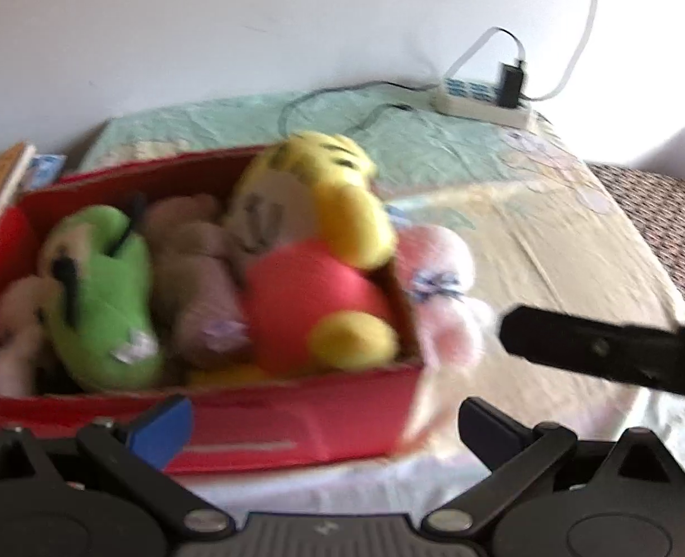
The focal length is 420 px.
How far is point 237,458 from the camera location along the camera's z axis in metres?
0.23

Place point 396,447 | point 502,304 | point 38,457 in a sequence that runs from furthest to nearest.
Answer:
point 502,304
point 396,447
point 38,457

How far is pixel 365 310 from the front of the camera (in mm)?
213

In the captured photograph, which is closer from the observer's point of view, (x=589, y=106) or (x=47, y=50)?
(x=47, y=50)

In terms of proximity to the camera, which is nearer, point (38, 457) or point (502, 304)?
point (38, 457)

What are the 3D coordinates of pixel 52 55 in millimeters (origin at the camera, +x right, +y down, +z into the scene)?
(-493, -394, 508)

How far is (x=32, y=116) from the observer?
576mm

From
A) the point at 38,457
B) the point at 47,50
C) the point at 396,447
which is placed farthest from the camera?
the point at 47,50

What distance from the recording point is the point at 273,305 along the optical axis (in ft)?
0.73

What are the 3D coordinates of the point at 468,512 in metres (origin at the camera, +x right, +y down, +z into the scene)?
(0.022, 0.040, 0.061)

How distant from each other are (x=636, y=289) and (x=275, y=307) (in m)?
0.41

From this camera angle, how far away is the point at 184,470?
246 mm

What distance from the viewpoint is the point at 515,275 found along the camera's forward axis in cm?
40.0

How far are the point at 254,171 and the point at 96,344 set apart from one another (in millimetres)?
150

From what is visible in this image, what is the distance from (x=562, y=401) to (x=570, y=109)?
737mm

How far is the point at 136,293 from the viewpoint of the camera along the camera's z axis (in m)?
0.21

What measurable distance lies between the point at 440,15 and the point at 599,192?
0.40 m

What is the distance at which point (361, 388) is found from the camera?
189 mm

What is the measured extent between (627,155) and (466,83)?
578 millimetres

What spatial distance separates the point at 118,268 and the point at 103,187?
0.13 m

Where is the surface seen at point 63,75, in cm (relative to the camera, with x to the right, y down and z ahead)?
(-48.1, -36.5, 54.2)

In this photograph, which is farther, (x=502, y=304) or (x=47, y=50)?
(x=47, y=50)

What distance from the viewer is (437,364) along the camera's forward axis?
0.31 meters
